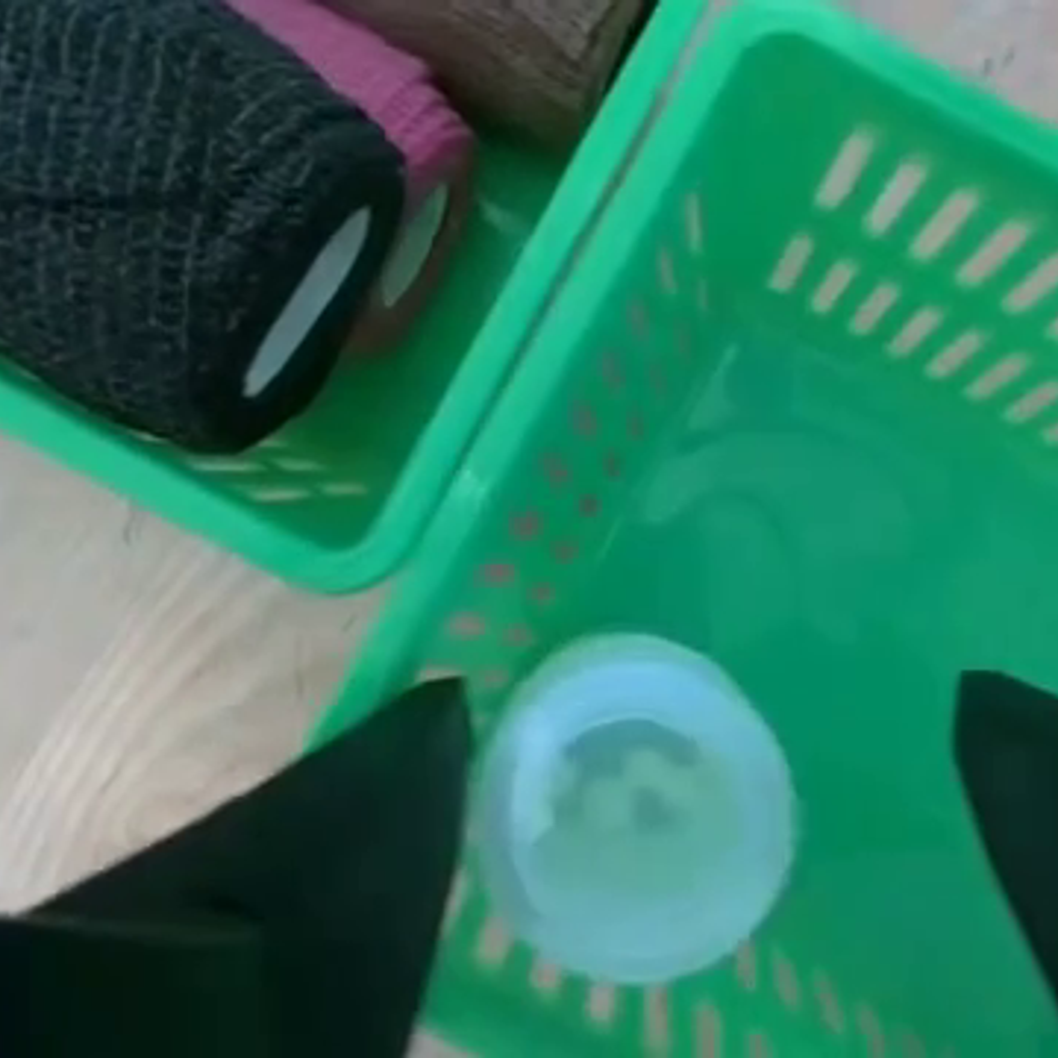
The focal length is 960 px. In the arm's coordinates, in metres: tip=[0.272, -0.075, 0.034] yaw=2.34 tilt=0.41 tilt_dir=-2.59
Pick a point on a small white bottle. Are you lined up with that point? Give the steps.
Small white bottle: pixel (633, 809)
Going straight down, the gripper lands at: (715, 704)
Gap right in the picture ≈ -0.010 m
Gap up in the picture ≈ -0.009 m
Picture right, in the arm's axes = (cos(yaw), sin(yaw)) = (cos(2.34), sin(2.34)) = (-0.696, 0.718)
Picture up, in the arm's axes = (-sin(yaw), cos(yaw)) = (-0.718, -0.696)
Move = gap right × picture right + gap up × picture up = -0.010 × (-0.696, 0.718) + (-0.009) × (-0.718, -0.696) = (0.013, -0.001) m
Target = tip + move = (0.272, -0.075) + (0.013, -0.001) = (0.285, -0.076) m
Distance to move = √(0.013² + (-0.001)²) = 0.013 m
Lined up (within 0.02 m)? 0.013 < 0.02, so yes
